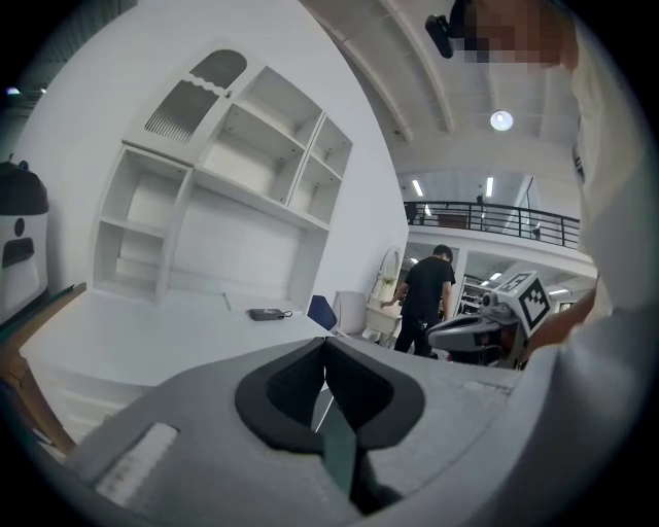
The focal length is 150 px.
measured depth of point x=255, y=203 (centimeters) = 69
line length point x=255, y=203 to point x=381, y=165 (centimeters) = 160
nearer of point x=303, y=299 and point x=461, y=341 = point x=461, y=341
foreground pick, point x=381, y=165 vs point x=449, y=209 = point x=381, y=165
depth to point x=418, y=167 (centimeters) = 421
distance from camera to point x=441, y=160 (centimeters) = 373
